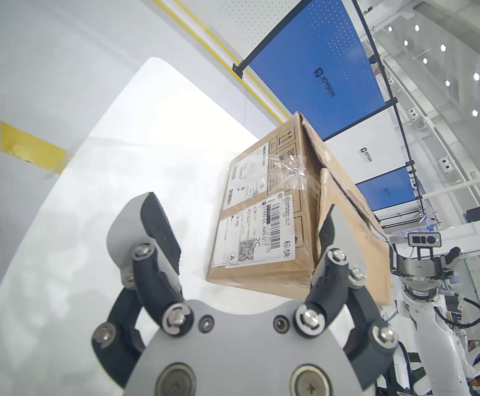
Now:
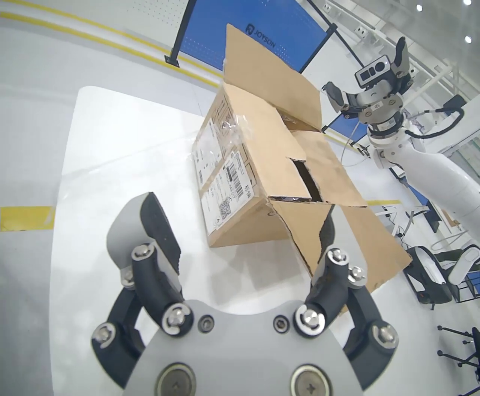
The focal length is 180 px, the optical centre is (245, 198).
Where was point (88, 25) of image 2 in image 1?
[179, 8]
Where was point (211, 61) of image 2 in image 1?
[272, 86]
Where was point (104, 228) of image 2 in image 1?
[105, 214]
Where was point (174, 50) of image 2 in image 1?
[244, 62]
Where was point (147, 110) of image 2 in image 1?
[204, 106]
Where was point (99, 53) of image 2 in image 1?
[177, 36]
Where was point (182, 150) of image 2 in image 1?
[221, 159]
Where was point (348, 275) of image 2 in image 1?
on the gripper
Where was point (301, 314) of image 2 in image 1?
on the gripper
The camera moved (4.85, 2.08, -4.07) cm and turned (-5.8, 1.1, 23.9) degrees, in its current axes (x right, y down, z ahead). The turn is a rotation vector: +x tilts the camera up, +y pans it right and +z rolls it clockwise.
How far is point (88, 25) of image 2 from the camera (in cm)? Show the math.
Match in image 1: (179, 8)
Lens distortion: too large to triangulate
Estimated depth ≈ 132.0 cm
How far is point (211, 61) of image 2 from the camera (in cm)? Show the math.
Match in image 1: (272, 86)
Lens distortion: small
Without the rotation = (272, 86) rotated by (5.8, -1.1, -23.9) degrees = (215, 59)
Shift in x = 215 - 211 = 4 px, too small to triangulate
Estimated depth ≈ 189.7 cm
